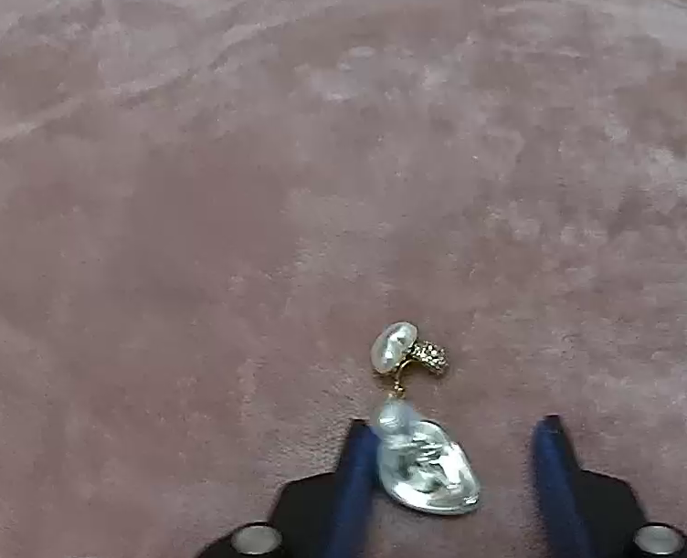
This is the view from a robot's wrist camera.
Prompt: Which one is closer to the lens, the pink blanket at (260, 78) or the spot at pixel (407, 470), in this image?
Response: The spot at pixel (407, 470)

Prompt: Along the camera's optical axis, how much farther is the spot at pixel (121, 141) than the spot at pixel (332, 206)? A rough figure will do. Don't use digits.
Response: Three centimetres

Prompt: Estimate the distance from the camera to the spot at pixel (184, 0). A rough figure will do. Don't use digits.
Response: Twenty-five centimetres

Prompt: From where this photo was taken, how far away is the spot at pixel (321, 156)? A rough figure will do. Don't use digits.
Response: Seventeen centimetres

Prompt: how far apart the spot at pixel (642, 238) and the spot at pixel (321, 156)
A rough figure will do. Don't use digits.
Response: Ten centimetres

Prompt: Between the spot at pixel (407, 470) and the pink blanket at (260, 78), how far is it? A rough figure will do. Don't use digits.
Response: Fifteen centimetres

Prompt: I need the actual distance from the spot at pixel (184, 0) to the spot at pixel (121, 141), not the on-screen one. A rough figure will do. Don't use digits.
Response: Eleven centimetres

